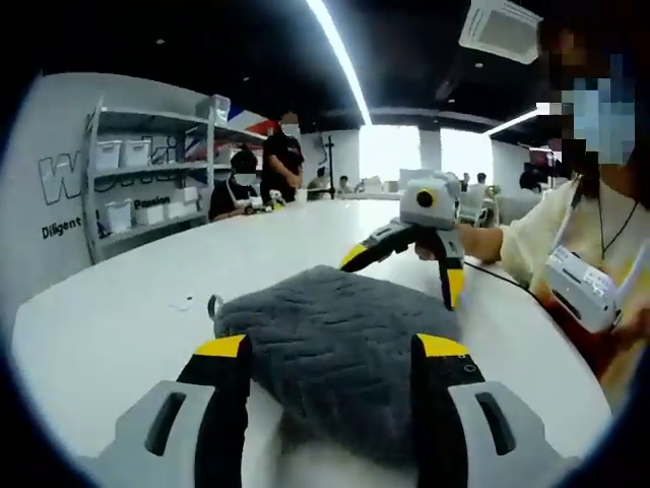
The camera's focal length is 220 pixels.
Between the spot at pixel (435,122) and the spot at pixel (219,110), the lens is nearest to the spot at pixel (219,110).
Between the spot at pixel (453,81) and the spot at pixel (329,339), the lens is nearest to the spot at pixel (329,339).
Between the spot at pixel (320,98) and the spot at pixel (228,140), the lens is nearest to the spot at pixel (228,140).
The distance from the camera to the spot at pixel (396,147) is 5.73 metres.
